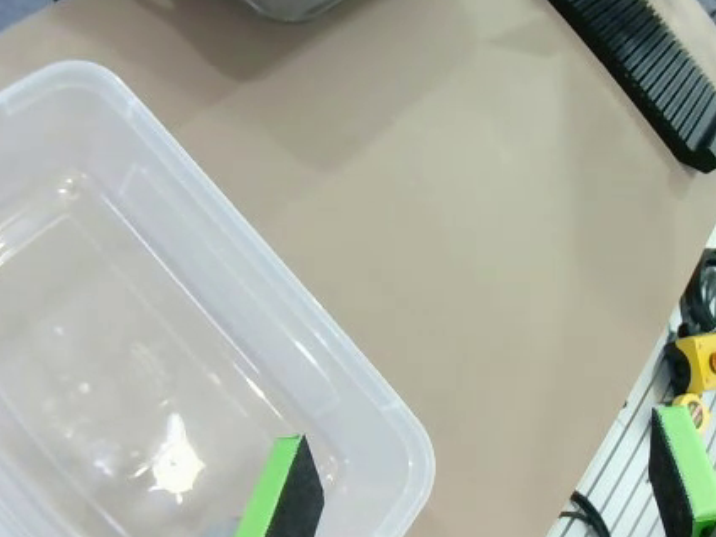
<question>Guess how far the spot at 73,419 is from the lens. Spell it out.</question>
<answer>Fourteen inches.</answer>
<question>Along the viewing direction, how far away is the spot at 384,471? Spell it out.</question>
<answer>Fourteen inches.</answer>
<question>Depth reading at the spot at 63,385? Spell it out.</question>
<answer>Fourteen inches.</answer>
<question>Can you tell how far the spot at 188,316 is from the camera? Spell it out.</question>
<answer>Sixteen inches.</answer>
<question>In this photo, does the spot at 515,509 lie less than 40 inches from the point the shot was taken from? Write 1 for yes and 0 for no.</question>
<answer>1</answer>
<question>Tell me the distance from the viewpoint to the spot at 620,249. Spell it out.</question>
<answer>Twenty-three inches.</answer>
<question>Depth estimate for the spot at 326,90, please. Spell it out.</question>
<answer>Twenty inches.</answer>
